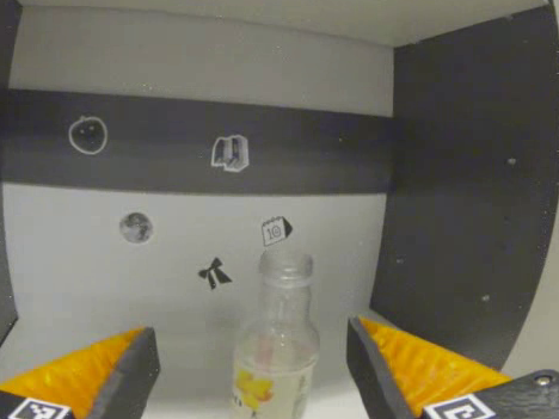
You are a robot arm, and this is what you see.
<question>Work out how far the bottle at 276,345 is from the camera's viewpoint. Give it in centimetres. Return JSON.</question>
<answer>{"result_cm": 26.0}</answer>
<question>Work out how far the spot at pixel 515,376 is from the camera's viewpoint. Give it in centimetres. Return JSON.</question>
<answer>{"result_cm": 29.4}</answer>
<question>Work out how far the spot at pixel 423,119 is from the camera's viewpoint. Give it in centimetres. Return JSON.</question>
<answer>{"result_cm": 44.5}</answer>
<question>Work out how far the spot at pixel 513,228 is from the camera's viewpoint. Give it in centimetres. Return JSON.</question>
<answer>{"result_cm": 32.8}</answer>
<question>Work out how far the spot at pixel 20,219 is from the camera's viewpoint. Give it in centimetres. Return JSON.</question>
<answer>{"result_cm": 36.8}</answer>
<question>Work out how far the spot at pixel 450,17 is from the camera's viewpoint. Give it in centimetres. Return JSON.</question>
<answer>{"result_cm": 33.6}</answer>
